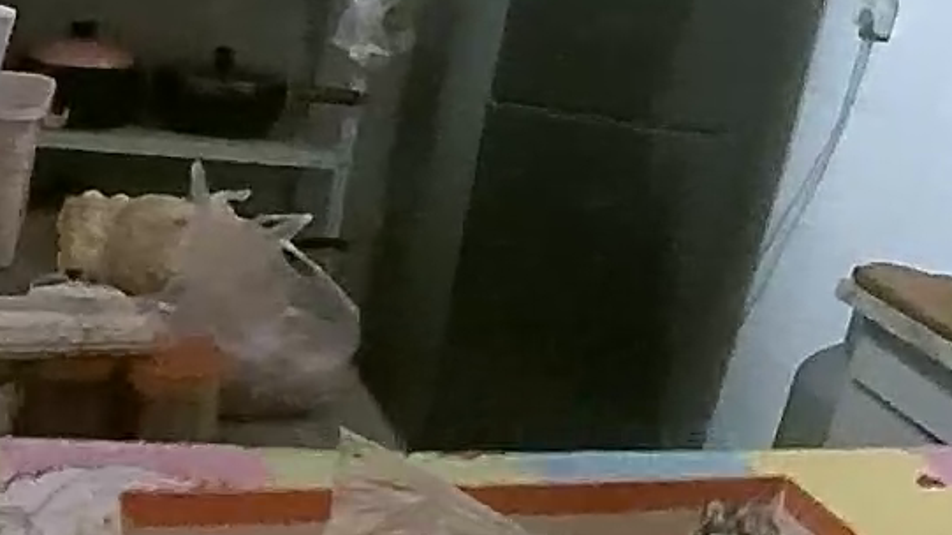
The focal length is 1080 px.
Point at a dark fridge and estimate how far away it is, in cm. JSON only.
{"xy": [620, 0], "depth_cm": 196.7}
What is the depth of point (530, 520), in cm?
43.4
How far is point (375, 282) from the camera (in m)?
2.365
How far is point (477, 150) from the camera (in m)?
1.979
